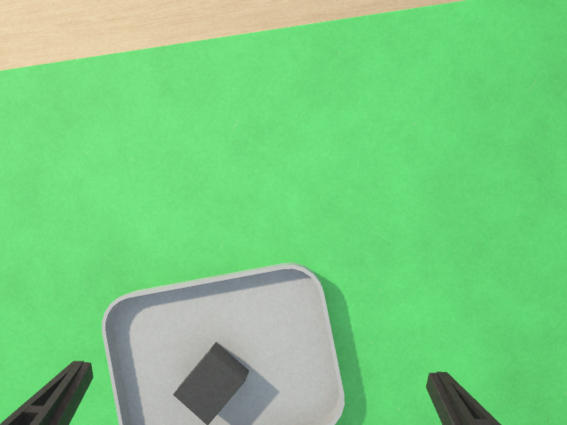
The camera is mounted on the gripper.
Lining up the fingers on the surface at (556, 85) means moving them 23.8 cm to the right and 3.4 cm up.
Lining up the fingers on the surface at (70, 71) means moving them 18.0 cm to the left and 4.2 cm up.
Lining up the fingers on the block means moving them 4.4 cm to the left and 19.0 cm down.
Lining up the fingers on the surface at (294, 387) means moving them 2.5 cm to the right and 20.6 cm down.
